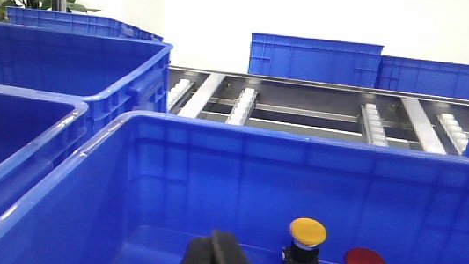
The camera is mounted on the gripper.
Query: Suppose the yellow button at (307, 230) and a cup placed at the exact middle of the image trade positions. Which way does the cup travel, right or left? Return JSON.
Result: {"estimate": "right"}
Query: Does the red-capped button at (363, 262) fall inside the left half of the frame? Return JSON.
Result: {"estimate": "no"}
